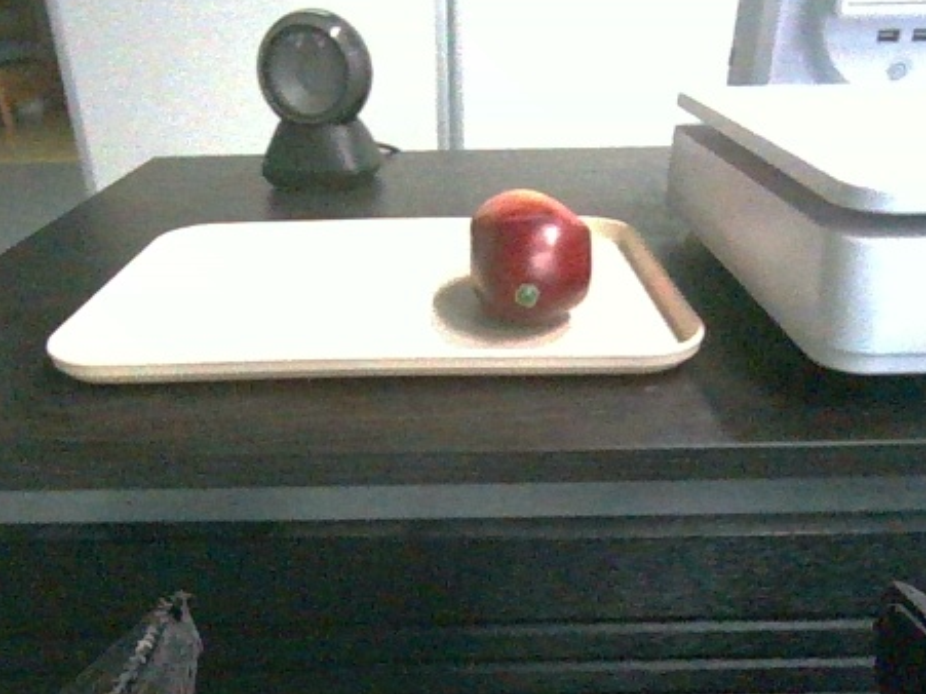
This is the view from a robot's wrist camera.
(1) How far must the end effector move forward until its tips are level with the scale? Tell me briefly.
Solution: About 22.9 centimetres, forward only.
(2) The fruit closer than 40 centimetres to the fingertips?
Solution: yes
(3) lateral offset of the scale from the gripper fingers? Tell me briefly.
Solution: 16.1 centimetres to the right, more or less.
